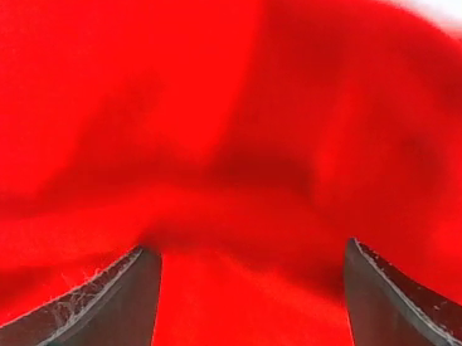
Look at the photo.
1. I need to center on the red fabric seen at [188, 97]. Shift left or right?
Left.
2. Would the hand remain short of the red fabric seen at [188, 97] following a 3 inches forward move along its axis? Write 1 for yes and 0 for no.
0
